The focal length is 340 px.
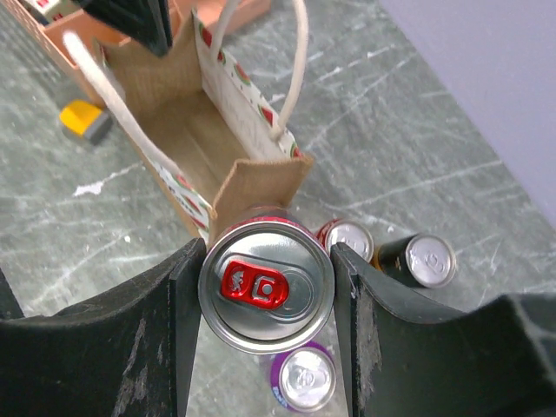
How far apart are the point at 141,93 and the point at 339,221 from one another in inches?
11.33

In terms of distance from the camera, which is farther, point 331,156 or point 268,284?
point 331,156

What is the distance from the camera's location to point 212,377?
15.79 inches

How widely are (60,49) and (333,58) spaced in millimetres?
394

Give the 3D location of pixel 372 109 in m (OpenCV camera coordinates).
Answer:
(0.142, -0.156, 0.554)

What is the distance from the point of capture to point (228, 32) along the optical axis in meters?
0.541

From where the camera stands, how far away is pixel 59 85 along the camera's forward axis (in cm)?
46.4

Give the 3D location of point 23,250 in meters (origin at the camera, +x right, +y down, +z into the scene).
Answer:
(-0.309, 0.053, 0.400)

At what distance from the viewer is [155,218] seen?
439mm

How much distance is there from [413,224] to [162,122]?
393 millimetres

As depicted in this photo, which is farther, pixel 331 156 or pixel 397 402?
pixel 331 156

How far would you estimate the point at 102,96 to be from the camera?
0.216 meters

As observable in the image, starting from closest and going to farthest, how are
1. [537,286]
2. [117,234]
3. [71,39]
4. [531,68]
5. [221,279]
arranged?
[221,279] < [71,39] < [117,234] < [531,68] < [537,286]

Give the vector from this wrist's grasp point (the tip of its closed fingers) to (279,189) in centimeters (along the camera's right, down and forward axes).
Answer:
(-0.3, -3.4, 21.6)

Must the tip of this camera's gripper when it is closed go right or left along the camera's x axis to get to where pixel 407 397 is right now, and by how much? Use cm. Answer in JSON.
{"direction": "right", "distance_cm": 2.7}

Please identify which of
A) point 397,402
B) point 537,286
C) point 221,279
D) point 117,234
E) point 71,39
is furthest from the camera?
point 537,286

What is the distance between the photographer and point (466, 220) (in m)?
0.530

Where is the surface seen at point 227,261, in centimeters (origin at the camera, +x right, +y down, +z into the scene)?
(-2.1, 2.1, 12.7)

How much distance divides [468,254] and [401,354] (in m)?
0.522

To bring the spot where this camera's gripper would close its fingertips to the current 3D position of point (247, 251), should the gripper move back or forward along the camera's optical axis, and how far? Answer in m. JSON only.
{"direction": "back", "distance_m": 0.022}

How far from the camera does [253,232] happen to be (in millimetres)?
128

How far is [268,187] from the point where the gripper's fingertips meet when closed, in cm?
20.4

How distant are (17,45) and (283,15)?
396 mm

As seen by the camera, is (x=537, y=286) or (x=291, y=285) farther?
(x=537, y=286)

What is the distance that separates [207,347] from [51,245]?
22.4 centimetres

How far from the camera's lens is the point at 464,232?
52.4cm

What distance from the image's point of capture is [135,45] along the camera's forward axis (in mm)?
352
